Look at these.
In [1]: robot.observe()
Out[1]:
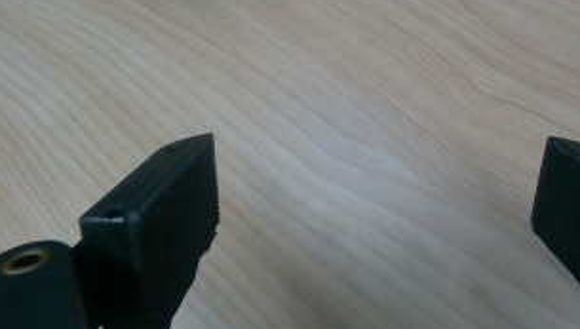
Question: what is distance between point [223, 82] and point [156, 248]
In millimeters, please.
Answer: 112

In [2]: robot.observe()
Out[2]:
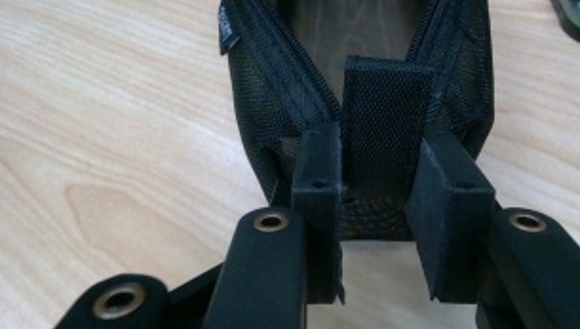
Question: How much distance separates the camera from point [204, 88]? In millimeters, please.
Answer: 213

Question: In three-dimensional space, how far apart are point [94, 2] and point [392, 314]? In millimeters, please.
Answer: 266

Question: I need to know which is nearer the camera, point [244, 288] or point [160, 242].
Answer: point [244, 288]

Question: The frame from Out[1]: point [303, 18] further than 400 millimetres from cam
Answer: No.

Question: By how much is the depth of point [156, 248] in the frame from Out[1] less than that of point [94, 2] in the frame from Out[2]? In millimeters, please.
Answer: 205

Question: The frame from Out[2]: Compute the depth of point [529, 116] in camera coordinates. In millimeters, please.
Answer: 175

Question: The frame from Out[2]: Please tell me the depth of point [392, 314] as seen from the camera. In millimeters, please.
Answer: 134

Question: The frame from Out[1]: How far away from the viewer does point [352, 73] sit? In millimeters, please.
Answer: 169

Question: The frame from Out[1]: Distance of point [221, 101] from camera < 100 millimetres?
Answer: No.

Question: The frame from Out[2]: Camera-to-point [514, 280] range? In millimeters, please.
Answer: 60

